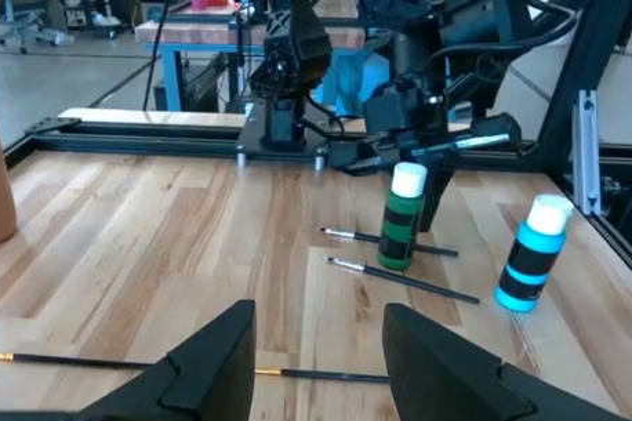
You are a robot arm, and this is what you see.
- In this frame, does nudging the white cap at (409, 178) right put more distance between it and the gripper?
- Yes
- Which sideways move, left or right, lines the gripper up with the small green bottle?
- Right
